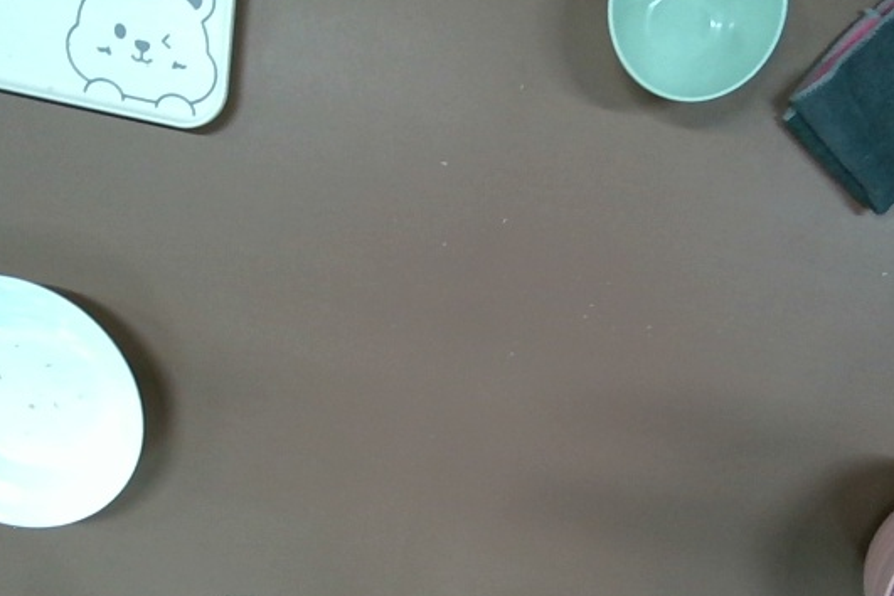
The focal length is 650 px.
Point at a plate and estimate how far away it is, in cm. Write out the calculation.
Position in the image: (47, 411)
Endpoints: (47, 290), (47, 526)
Size in the image = 526 - 290 = 236 px
Physical size: about 21.1 cm
Distance = focal length * physical size / size in the image = 650 * 21.1 / 236 = 58.1 cm
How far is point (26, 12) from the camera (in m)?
0.495
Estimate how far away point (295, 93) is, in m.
0.509
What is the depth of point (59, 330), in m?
0.552
